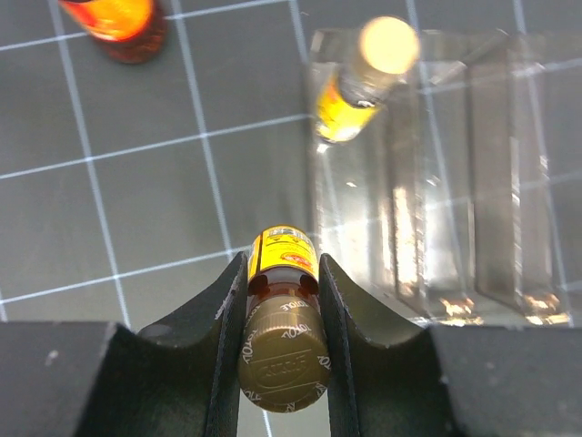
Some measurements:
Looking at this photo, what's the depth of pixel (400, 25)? roughly 17.8cm
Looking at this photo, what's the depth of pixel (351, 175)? roughly 33.3cm
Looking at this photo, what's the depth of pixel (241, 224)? roughly 32.7cm
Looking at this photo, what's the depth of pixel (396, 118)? roughly 33.4cm
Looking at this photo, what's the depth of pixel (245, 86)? roughly 32.3cm
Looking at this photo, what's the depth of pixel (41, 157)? roughly 31.2cm
